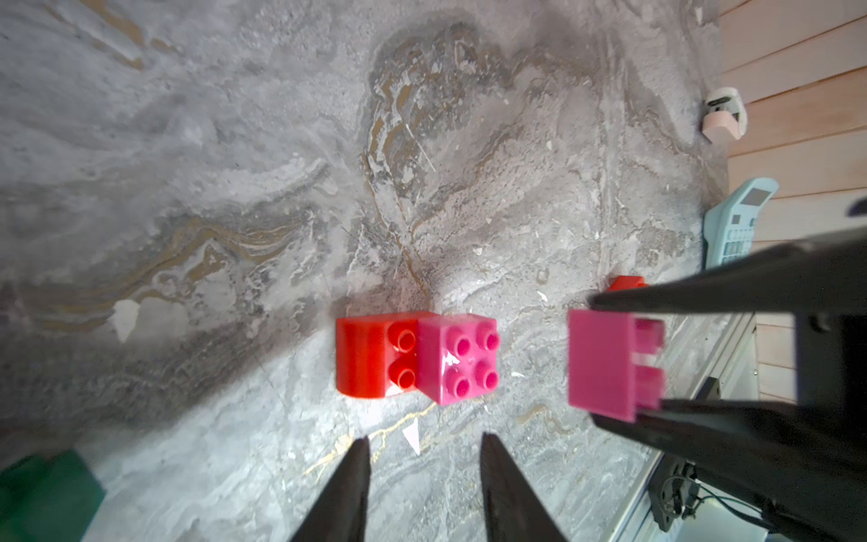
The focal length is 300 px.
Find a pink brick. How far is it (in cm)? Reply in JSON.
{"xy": [459, 341], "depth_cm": 12.3}
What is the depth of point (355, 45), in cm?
13.6
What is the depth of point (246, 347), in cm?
11.9
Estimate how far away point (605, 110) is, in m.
0.245
